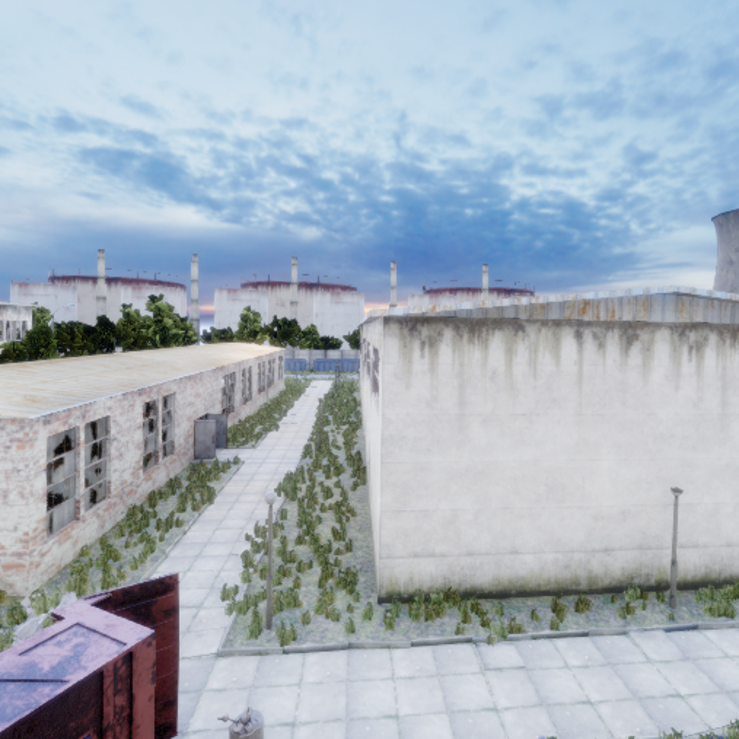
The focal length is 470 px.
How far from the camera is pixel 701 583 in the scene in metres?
13.7

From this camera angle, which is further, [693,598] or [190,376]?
[190,376]

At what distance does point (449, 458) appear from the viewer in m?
13.1

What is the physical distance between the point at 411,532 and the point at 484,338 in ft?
19.0

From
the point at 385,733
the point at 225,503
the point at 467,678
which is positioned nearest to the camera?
the point at 385,733

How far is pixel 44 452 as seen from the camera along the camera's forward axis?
14.6 meters

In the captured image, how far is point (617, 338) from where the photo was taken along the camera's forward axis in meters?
13.0

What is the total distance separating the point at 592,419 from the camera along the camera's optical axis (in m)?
13.1

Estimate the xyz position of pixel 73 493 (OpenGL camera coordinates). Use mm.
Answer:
(-9673, -4032, -16525)

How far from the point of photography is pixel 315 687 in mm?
10428

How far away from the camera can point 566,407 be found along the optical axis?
1309 cm

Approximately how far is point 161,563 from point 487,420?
11359mm

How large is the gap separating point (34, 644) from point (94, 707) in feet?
4.25

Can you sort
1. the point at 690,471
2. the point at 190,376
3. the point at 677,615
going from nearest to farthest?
the point at 677,615 → the point at 690,471 → the point at 190,376

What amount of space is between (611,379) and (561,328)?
6.96ft

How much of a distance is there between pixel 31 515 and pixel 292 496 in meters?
9.45

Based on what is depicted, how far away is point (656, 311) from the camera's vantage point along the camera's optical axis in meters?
12.9

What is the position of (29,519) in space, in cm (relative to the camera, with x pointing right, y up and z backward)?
(-942, -415, -1416)

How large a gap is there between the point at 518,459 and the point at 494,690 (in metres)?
5.43

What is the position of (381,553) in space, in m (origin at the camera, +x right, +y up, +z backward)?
(0.37, -5.06, -13.28)

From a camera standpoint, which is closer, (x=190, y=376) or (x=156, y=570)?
(x=156, y=570)

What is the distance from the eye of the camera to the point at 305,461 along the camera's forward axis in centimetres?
2759
